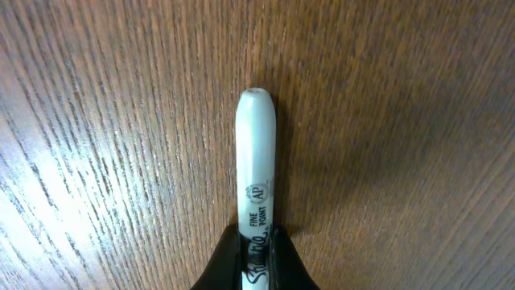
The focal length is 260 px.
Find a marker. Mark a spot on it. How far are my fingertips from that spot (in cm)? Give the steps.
Where the fingertips would meet: pixel (255, 238), depth ≈ 9.5 cm
Marker: pixel (254, 112), depth ≈ 6.8 cm
Forward = object depth - fingertip depth = 6.8 - 9.5 = -2.7 cm
Right of the fingertips ≈ 0.0 cm
Down from the fingertips ≈ -4.2 cm
Total distance = √(forward² + right² + down²) = √((-2.7)² + 0.0² + (-4.2)²) = 5.0 cm
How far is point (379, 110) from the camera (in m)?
0.08
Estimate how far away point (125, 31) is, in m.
0.07
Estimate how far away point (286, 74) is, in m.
0.07
